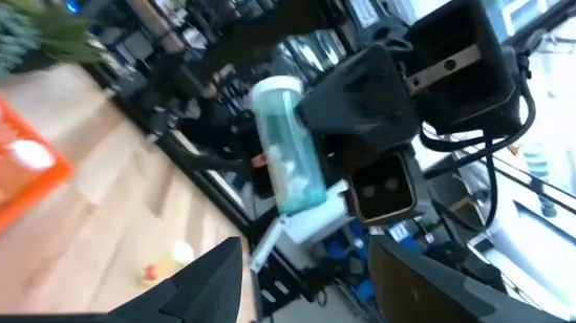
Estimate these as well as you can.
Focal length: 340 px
To line up with the round white cap at [32, 155], the gripper must shift left.
Looking down the gripper's axis, the fingertips are behind the round white cap at [32, 155] by 161 mm.
In the gripper's forward direction, the gap from the tips to the bottle at [295, 173] measures 53 mm.
To point right at the bottle at [295, 173], I need to shift 3 mm left and 10 mm up.
